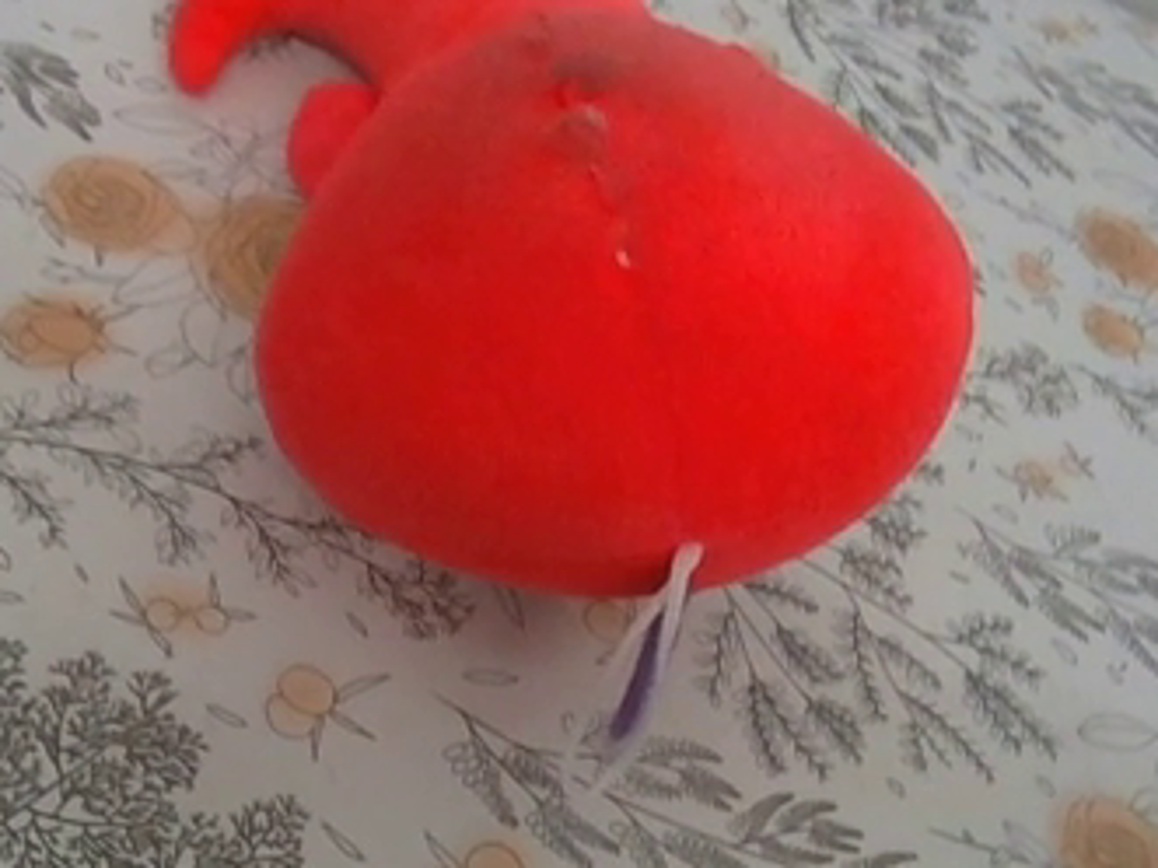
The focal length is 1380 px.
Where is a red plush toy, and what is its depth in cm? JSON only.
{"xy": [596, 285], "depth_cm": 21.1}
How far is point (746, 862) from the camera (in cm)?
26.6
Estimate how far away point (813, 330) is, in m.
0.215
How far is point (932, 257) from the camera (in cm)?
23.5
